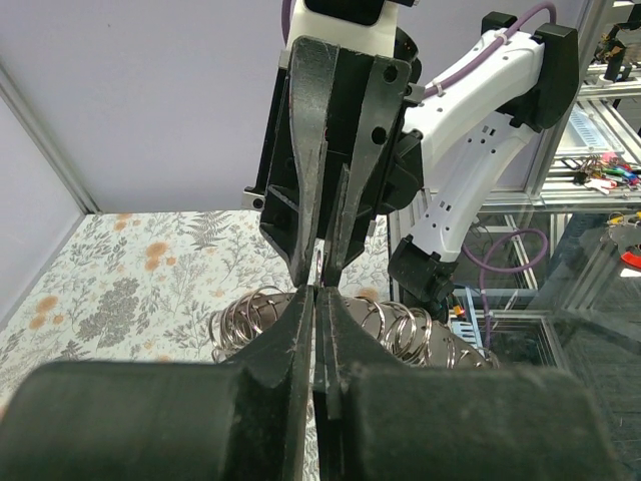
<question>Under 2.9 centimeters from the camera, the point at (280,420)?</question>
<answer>nope</answer>
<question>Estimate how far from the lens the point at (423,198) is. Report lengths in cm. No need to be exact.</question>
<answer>Maybe 82 centimeters.</answer>
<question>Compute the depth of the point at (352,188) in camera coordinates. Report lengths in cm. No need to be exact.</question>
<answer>17 centimeters, roughly.</answer>
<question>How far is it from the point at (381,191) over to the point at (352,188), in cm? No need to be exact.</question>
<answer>6 centimeters or so.</answer>
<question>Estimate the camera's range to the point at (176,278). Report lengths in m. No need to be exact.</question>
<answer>Its depth is about 0.75 meters.</answer>
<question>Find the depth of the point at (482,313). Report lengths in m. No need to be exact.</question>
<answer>About 0.63 meters.</answer>
